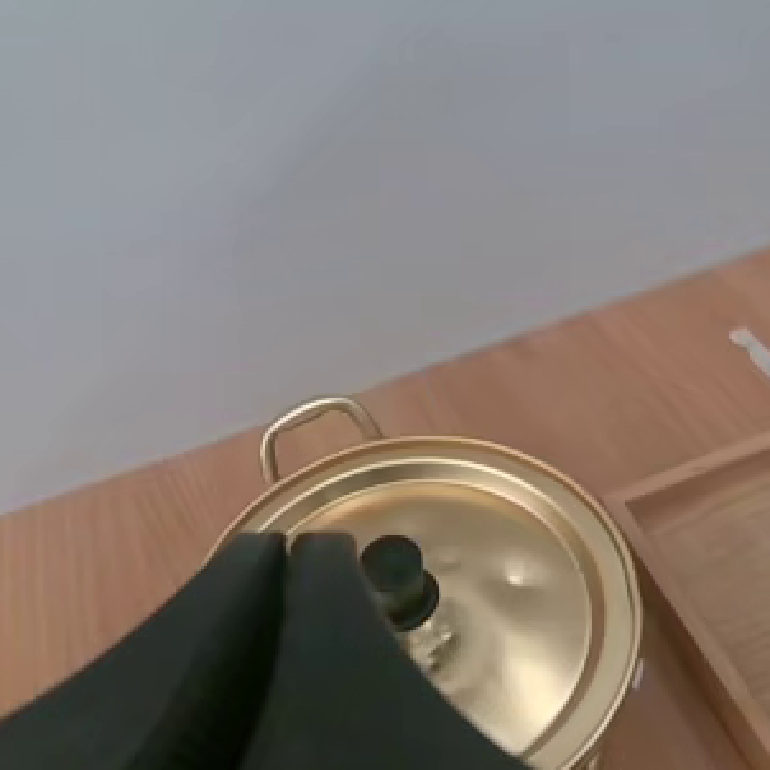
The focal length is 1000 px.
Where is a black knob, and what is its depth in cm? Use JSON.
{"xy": [393, 562], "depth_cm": 34.5}
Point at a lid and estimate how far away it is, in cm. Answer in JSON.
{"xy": [501, 574], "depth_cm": 36.8}
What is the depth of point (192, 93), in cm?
43.4
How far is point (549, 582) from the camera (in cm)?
36.4
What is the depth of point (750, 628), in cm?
40.2
